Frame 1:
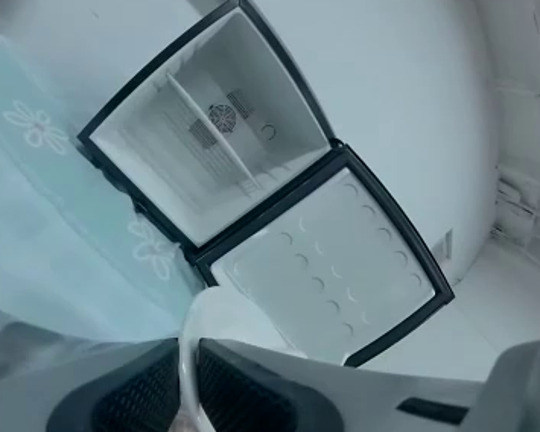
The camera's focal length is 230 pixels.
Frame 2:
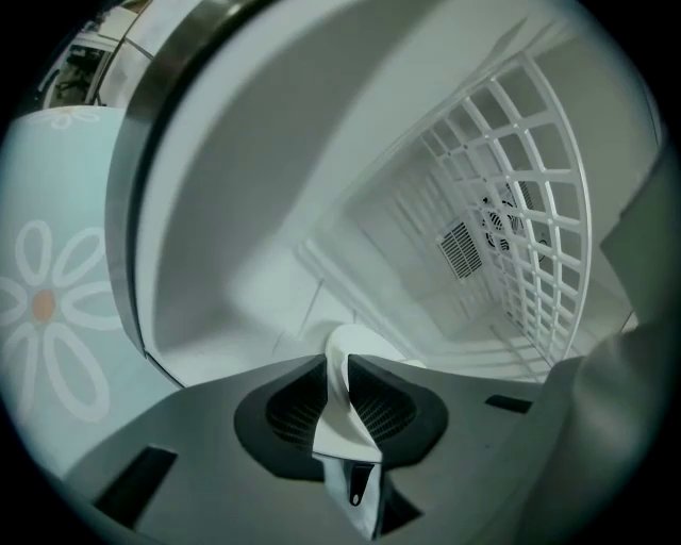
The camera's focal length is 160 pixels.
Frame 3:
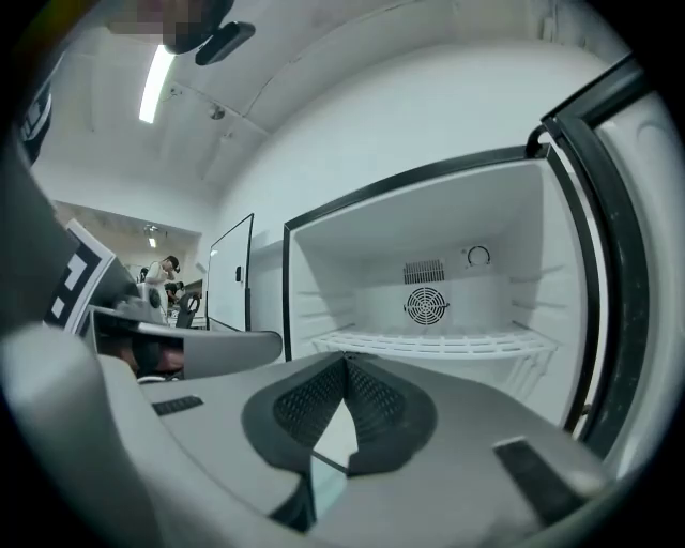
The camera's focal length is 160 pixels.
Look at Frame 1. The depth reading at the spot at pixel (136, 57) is seventy centimetres.
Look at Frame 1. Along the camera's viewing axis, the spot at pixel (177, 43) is thirty-five centimetres out.
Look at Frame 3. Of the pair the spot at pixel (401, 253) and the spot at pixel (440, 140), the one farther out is the spot at pixel (440, 140).
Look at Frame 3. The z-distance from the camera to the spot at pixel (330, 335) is twenty-nine centimetres.
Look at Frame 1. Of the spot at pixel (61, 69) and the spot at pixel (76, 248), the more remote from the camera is the spot at pixel (61, 69).
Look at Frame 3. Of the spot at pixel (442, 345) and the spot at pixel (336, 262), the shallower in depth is the spot at pixel (442, 345).
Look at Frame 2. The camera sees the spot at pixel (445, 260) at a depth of twenty-one centimetres.
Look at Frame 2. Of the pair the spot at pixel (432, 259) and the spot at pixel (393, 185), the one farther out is the spot at pixel (432, 259).
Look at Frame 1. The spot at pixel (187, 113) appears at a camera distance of fifty-seven centimetres.
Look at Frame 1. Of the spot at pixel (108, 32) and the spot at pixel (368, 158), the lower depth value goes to the spot at pixel (108, 32).
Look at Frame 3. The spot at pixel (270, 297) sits one hundred twenty-six centimetres from the camera.
